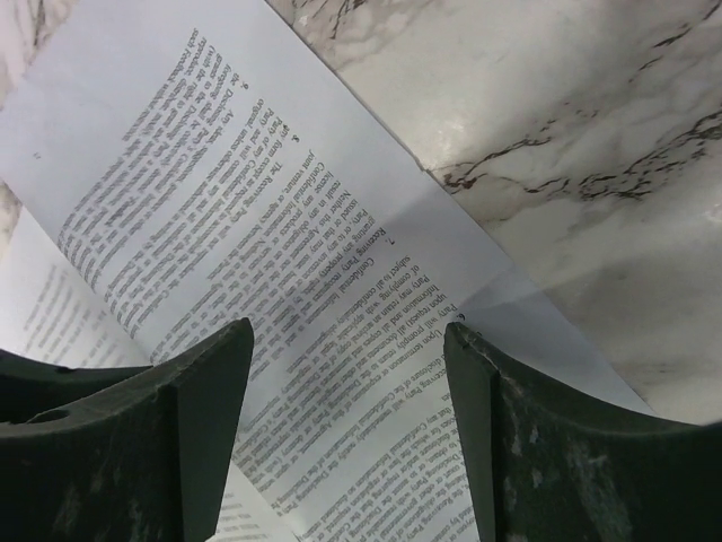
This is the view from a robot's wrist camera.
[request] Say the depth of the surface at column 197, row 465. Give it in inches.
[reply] 4 in
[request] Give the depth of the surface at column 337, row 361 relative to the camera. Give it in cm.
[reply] 19 cm
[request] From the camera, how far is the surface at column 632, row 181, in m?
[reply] 0.11 m
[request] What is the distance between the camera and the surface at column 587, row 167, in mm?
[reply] 111 mm
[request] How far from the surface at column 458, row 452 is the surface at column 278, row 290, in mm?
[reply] 98 mm
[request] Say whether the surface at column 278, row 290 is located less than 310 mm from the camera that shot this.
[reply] yes
